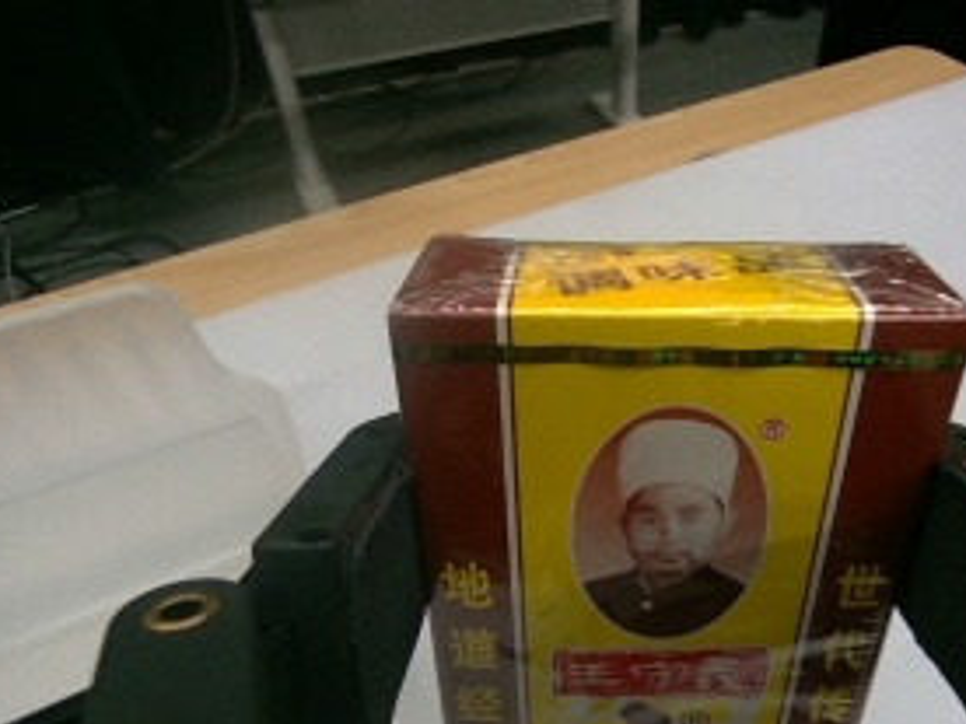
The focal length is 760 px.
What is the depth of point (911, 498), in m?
0.085
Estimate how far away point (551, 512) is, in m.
0.085
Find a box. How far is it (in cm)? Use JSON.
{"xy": [680, 396], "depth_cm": 7.9}
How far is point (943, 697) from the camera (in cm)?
23.1
